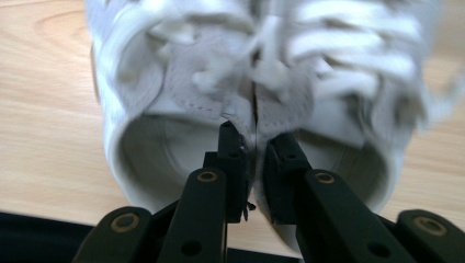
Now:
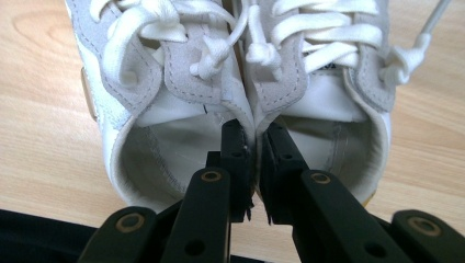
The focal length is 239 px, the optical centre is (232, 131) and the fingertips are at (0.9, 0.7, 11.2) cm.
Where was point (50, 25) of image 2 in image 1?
[77, 28]
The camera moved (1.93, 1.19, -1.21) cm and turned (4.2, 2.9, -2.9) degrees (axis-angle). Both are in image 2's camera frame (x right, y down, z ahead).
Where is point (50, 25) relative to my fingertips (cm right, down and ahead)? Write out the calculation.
In image 1: (77, 28)
Lens distortion: small
With the camera's turn undone = (77, 28) rotated by (-4.2, -2.9, 2.9) degrees = (69, 37)
Shift in x = 69 - 50 = 19 px
Pixels from centre = 69 - 232 = -163 px
Depth = (focal length × move right - pixels from centre × move ahead) / shift = (239 × 1.93 - (-163) × (-1.21)) / 19 = (461.27 - 197.23) / 19 = 264.04 / 19 = 13.9 cm
Right of the camera = (x - centre x) × depth / focal length = (50 - 232) × 13.9 / 239 = -10.6 cm
Down from the camera = (y - centre y) × depth / focal length = (25 - 131) × 13.9 / 239 = -6.2 cm
From the fingertips = (right, down, depth) - fingertips = (-10.6, -6.2, 13.9) - (0.9, 0.7, 11.2) = (-11.5, -6.9, 2.7) cm
If I closed now, would that point be between the fingertips? no
